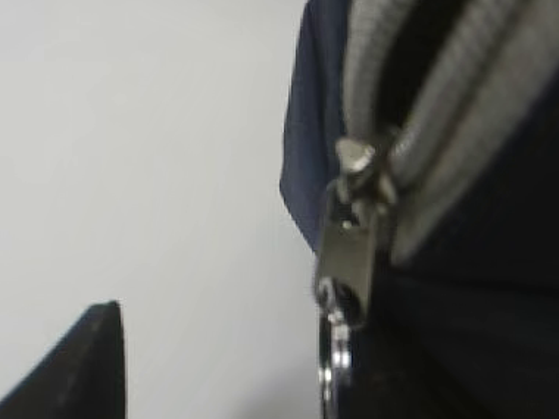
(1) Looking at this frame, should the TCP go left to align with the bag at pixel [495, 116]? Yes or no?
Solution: no
